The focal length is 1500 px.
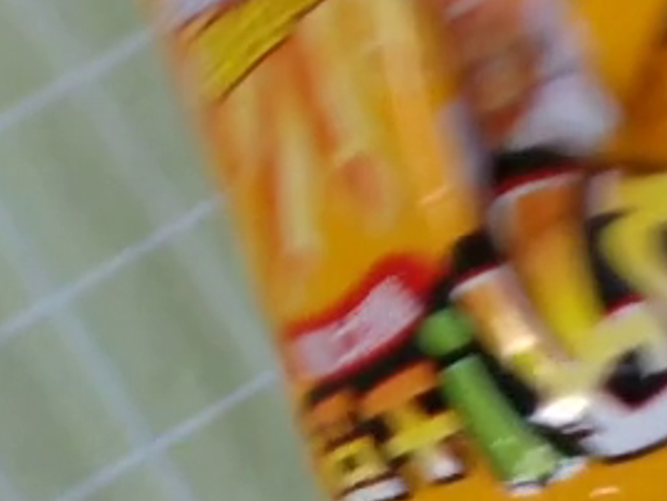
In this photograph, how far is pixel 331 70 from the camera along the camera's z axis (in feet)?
1.25

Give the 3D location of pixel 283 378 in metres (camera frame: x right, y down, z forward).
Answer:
(-0.014, 0.037, 0.432)

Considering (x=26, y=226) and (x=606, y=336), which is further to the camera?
(x=26, y=226)

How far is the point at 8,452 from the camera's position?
416 mm

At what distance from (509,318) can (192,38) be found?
11.2 cm

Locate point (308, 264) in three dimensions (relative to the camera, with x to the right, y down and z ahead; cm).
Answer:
(-0.6, 0.3, 38.6)

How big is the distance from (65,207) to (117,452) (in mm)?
71

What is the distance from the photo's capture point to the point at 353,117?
1.250 feet

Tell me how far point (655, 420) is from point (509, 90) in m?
0.09

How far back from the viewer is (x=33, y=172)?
0.42 metres

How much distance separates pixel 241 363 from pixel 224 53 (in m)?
0.09

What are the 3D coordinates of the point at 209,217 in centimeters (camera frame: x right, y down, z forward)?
(-3.5, -1.0, 42.8)

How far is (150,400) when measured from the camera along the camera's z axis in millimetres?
423

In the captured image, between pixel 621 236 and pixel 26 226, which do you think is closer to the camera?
pixel 621 236

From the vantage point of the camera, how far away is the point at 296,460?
43.0 centimetres

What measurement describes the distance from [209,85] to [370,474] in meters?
0.11

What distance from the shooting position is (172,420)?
1.391 ft

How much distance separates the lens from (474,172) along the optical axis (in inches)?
14.70

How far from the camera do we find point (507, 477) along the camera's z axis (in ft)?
1.20

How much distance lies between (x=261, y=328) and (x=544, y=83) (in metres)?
0.11
